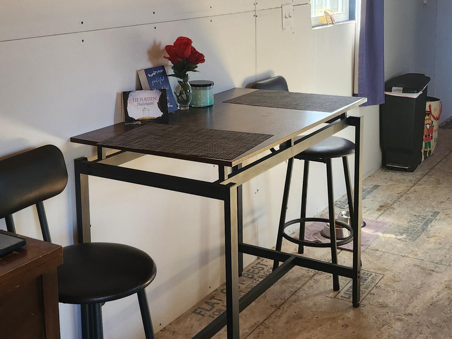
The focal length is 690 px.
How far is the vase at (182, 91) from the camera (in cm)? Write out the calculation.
Opposite edges: (180, 77), (180, 109)
True size: about 12.3 cm
Size in pixels = 109 - 77 = 32 px
Distance = focal length * true size / size in pixels = 690 * 12.3 / 32 = 265.2 cm
